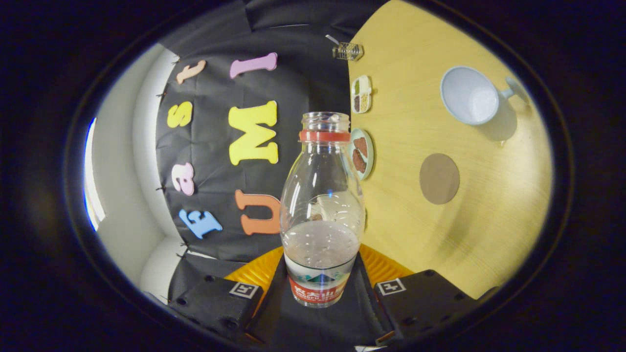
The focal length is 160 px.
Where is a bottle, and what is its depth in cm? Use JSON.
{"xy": [323, 208], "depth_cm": 8.7}
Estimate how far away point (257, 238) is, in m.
0.902
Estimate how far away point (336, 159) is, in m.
0.089
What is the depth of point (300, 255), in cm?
9.2
